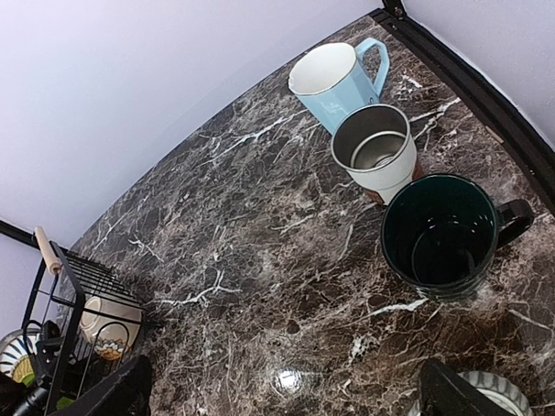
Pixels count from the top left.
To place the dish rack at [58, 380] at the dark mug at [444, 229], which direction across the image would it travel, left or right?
right

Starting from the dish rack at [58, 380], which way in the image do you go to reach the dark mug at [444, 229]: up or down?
up

